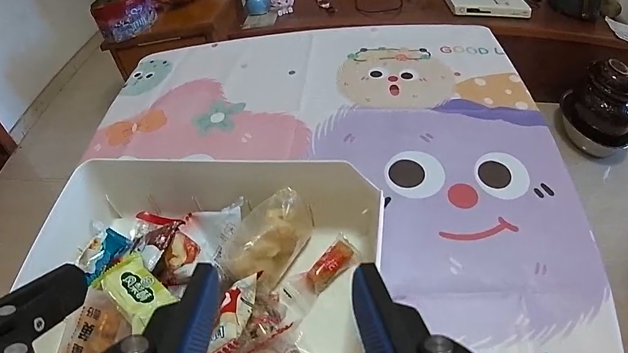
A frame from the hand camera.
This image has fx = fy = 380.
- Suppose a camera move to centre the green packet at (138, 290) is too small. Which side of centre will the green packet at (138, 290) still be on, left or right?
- Left
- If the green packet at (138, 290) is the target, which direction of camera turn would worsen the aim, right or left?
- Right
